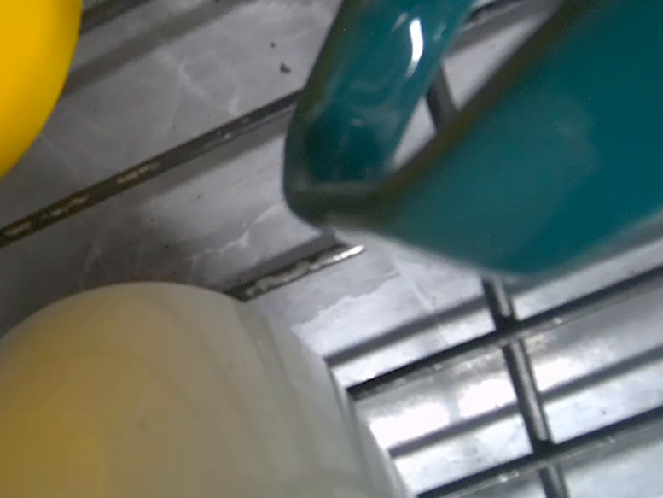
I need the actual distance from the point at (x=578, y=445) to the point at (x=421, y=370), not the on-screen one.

3.2 cm

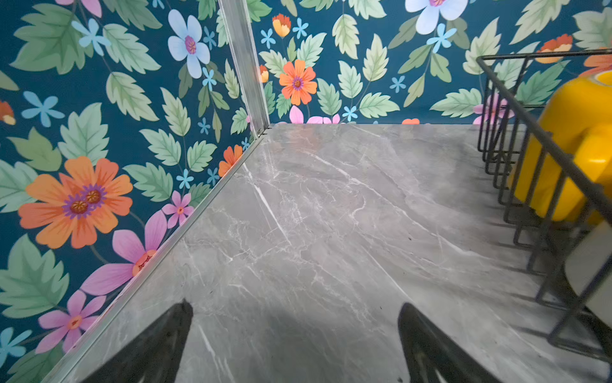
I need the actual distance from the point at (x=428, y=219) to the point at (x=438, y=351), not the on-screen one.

20.8 cm

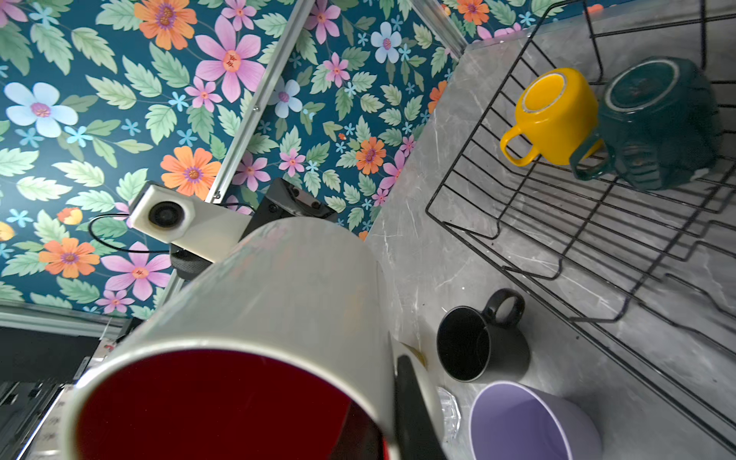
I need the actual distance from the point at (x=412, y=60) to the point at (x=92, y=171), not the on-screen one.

78.2 cm

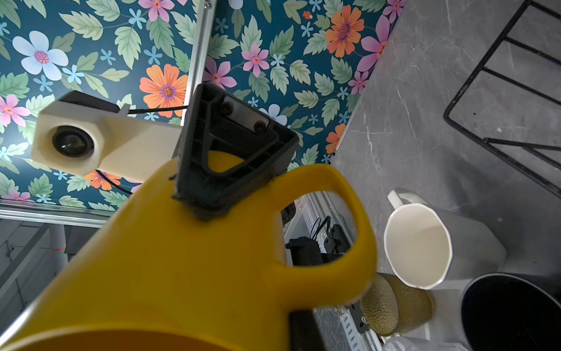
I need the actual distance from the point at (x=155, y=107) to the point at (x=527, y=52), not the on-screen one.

67.0 cm

